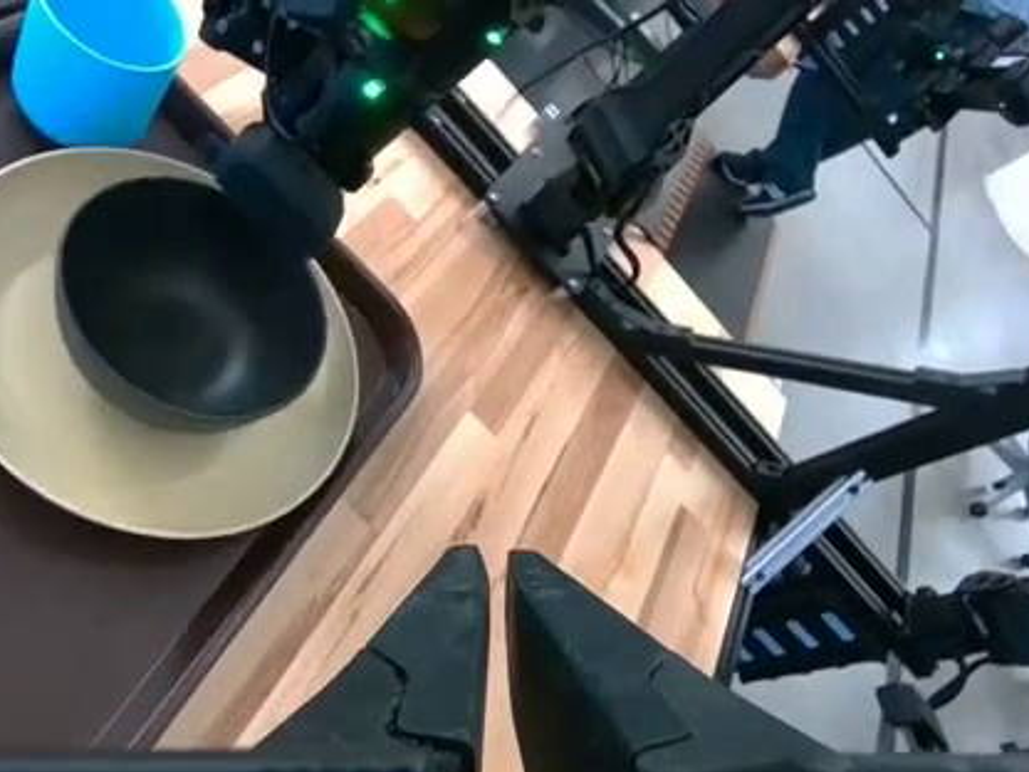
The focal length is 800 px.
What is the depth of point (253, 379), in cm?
48.9
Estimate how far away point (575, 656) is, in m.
0.074
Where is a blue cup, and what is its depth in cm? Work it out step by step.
Location: (100, 58)
Endpoints: (11, 72), (174, 72)
Apparent size = 174 − 11 = 163 px
Physical size ≈ 9.9 cm
Depth = focal length × physical size / apparent size = 800 × 9.9 / 163 = 48.6 cm
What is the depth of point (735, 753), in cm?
5.9
